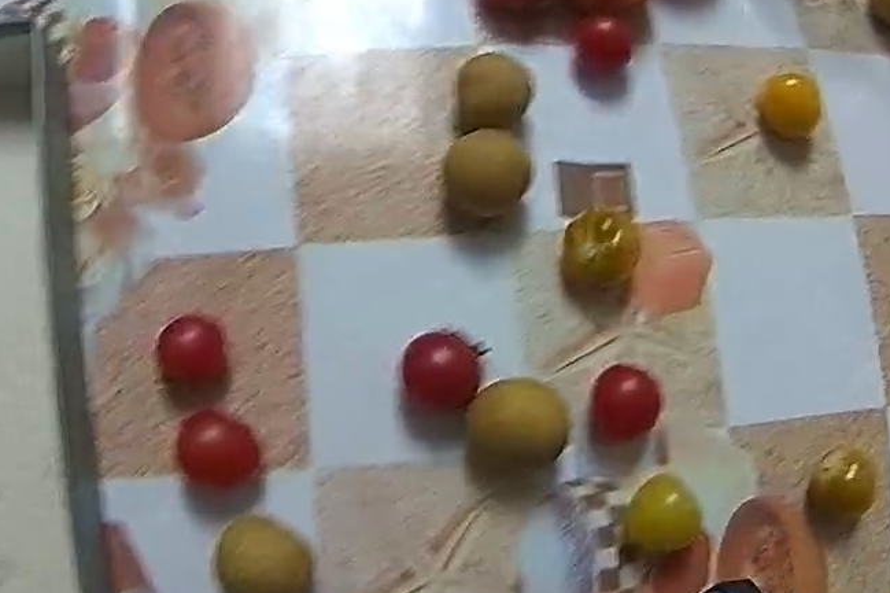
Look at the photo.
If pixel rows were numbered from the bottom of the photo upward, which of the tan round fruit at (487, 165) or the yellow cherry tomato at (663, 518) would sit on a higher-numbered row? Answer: the tan round fruit
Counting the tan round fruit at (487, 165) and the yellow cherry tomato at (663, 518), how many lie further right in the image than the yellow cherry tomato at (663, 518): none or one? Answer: none
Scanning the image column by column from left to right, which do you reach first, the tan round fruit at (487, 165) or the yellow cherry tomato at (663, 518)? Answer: the tan round fruit
